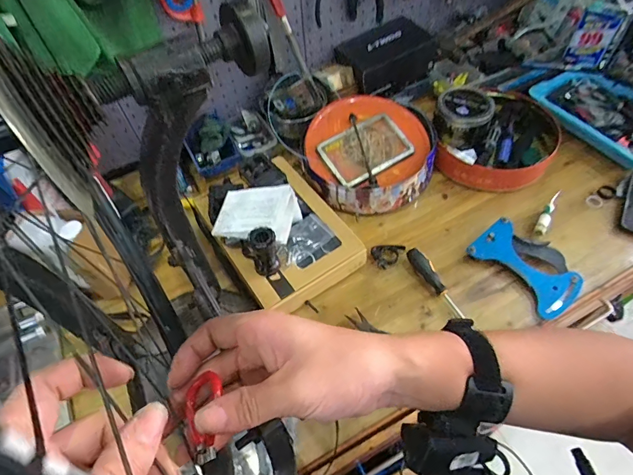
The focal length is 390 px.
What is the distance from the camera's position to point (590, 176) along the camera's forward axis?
0.895m

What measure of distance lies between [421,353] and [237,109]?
85.9 centimetres

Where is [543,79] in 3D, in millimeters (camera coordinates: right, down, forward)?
(544, -378, 944)

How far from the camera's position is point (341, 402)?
226 millimetres

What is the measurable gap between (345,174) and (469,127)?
30.9cm

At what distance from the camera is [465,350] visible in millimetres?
270

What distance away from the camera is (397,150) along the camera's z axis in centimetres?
86.2

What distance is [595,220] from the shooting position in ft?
2.663

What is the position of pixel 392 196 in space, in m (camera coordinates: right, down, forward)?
(0.160, -0.085, 0.826)

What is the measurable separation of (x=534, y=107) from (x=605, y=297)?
47.5cm

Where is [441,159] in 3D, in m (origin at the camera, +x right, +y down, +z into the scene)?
(0.282, -0.177, 0.888)

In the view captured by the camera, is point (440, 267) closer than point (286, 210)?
No

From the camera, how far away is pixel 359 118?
0.897m

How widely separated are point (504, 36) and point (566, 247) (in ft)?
2.102

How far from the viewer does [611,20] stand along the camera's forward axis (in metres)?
0.941

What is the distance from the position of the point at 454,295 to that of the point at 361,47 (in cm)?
65.4

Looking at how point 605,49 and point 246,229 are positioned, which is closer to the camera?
point 246,229

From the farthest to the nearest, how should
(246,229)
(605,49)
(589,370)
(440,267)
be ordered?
(605,49), (440,267), (246,229), (589,370)

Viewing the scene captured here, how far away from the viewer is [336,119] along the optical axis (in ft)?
2.856

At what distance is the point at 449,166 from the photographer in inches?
34.76

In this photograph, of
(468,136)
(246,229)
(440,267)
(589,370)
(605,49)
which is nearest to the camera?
(589,370)

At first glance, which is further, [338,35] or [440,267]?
[338,35]

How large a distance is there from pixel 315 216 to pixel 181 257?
1.275 feet
